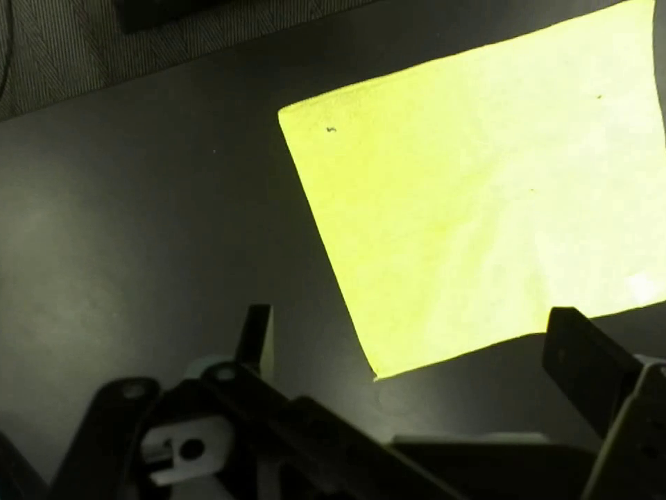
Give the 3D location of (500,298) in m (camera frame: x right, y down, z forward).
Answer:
(0.186, 0.055, 0.573)

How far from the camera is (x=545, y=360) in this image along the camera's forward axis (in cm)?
16.4

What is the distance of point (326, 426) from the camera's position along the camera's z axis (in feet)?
0.298

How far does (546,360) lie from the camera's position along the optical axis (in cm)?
16.4

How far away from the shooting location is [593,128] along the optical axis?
52.0 centimetres

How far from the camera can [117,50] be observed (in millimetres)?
1197

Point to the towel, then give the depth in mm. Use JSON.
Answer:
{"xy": [487, 187], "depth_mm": 533}

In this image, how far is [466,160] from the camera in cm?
52.3

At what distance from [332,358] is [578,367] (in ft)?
1.494

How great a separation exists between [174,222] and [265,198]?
0.098 meters

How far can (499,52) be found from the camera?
49.3 centimetres

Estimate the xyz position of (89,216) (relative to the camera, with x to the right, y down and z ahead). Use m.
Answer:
(-0.253, -0.035, 0.519)

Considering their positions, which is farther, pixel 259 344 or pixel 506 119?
pixel 506 119

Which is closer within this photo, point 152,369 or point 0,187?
point 0,187

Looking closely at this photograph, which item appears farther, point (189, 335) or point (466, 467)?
point (189, 335)

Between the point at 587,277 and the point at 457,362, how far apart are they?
0.170 m

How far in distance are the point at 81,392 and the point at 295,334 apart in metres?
0.261

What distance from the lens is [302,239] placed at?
21.25 inches
